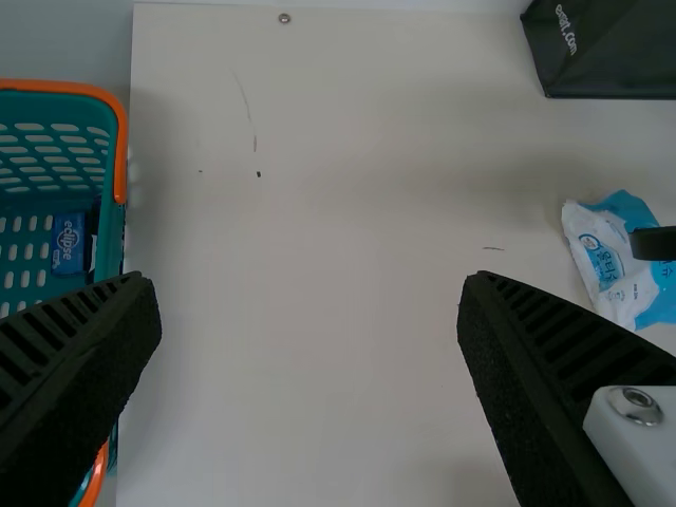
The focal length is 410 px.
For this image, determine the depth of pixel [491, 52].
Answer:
The camera is 51.3 cm from pixel [491, 52].
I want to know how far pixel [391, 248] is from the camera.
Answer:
It's about 41.7 cm away.
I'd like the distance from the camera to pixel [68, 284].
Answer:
48.7 cm, roughly.
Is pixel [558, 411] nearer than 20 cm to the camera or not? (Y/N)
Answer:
Y
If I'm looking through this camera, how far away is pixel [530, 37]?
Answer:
Estimated at 51.5 cm.
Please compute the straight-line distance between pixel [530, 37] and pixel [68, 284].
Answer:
approx 64.5 cm
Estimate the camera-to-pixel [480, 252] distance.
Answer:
42.8 cm from the camera.
